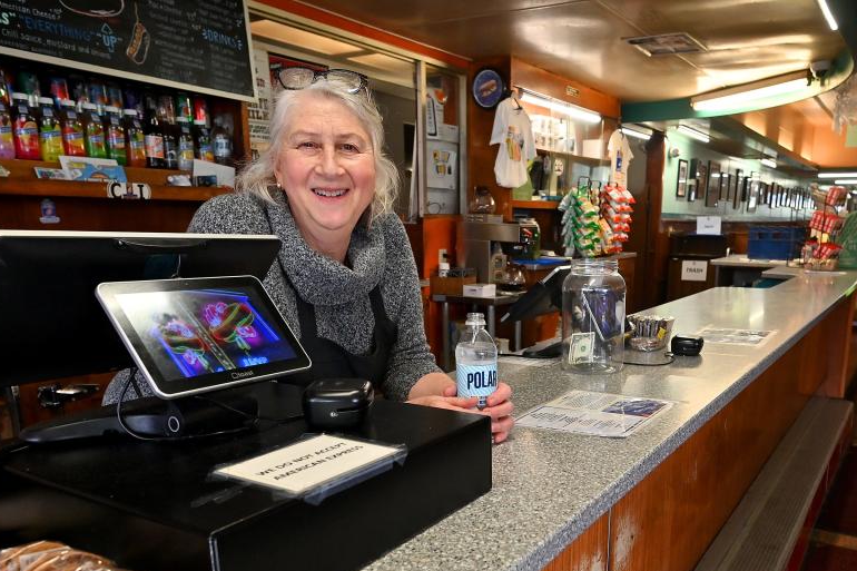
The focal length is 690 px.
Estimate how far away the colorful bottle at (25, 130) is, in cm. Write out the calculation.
Edge pixels: (22, 93), (29, 159)
Physical size ≈ 26.5 cm
Size in pixels = √((29 − 22)² + (159 − 93)²) = 66 px
Depth = focal length × physical size / size in pixels = 690 × 26.5 / 66 = 277.0 cm
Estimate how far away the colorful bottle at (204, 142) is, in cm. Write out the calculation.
Edge pixels: (207, 119), (211, 161)
Physical size ≈ 20.8 cm
Size in pixels = √((211 − 207)² + (161 − 119)²) = 42 px
Depth = focal length × physical size / size in pixels = 690 × 20.8 / 42 = 341.7 cm
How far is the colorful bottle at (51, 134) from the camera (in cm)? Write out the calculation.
Edge pixels: (45, 97), (54, 163)
Physical size ≈ 27.0 cm
Size in pixels = √((54 − 45)² + (163 − 97)²) = 67 px
Depth = focal length × physical size / size in pixels = 690 × 27.0 / 67 = 278.1 cm
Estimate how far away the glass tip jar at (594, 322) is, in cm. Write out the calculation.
Edge pixels: (594, 258), (594, 373)
Physical size ≈ 33.2 cm
Size in pixels = 373 − 258 = 115 px
Depth = focal length × physical size / size in pixels = 690 × 33.2 / 115 = 199.2 cm
